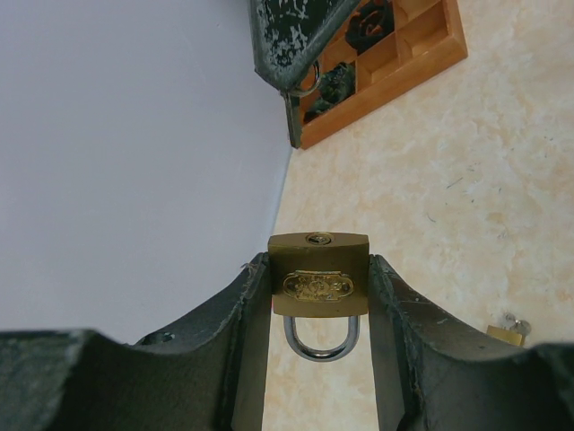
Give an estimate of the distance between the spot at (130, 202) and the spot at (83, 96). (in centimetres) Looks like 17.1 centimetres.
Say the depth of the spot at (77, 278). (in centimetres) The camera is 57.8 centimetres from the spot at (77, 278).
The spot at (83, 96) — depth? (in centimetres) Looks like 60.8 centimetres.
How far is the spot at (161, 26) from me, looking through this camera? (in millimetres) About 698 millimetres from the camera.
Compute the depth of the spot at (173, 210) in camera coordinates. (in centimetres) Around 67.8 centimetres.
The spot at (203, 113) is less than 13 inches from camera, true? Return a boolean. false
